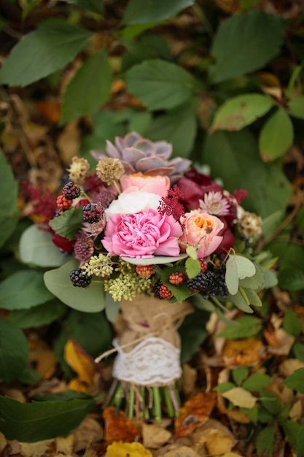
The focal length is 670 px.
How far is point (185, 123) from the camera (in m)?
0.86
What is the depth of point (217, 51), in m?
0.84
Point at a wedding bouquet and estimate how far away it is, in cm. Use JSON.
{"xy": [154, 250], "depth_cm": 66.1}
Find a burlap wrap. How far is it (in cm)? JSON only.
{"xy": [152, 320], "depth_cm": 75.0}
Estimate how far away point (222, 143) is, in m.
0.86
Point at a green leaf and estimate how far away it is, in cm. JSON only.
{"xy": [246, 171], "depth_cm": 85.6}
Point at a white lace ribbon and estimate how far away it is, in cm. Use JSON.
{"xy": [148, 363], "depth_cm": 75.0}
